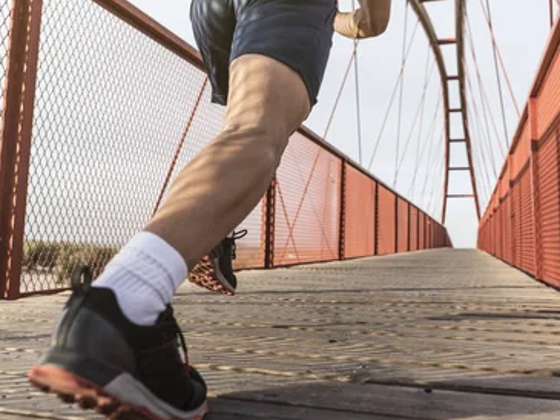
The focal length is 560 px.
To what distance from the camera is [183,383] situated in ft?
2.16

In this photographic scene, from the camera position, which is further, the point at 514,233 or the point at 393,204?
the point at 393,204

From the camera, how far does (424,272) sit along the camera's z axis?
15.2ft

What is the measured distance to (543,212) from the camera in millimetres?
3260

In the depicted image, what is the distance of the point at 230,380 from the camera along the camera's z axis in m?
0.92

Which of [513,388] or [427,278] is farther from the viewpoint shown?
[427,278]

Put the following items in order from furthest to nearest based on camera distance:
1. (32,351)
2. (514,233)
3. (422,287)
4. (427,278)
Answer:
(514,233), (427,278), (422,287), (32,351)

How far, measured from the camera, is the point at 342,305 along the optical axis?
7.02ft

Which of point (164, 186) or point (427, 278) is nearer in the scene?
point (164, 186)

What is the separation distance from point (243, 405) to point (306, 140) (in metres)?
4.84

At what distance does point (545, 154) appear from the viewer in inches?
123

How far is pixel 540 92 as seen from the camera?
3.16 meters

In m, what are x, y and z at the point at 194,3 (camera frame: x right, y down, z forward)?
(-0.18, -0.43, 1.16)

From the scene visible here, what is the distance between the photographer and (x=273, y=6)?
91 centimetres

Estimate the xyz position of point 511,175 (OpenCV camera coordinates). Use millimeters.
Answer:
(2298, -342, 5344)

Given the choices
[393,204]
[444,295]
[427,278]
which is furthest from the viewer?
[393,204]

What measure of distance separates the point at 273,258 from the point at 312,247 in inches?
48.7

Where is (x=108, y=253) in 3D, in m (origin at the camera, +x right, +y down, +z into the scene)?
(-0.80, 0.20, 2.71)

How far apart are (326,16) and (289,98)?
0.68 ft

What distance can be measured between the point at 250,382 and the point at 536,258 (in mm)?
3128

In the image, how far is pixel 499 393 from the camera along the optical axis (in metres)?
0.83

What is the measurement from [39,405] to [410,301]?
1.76 metres

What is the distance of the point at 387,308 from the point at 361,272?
2.56 m
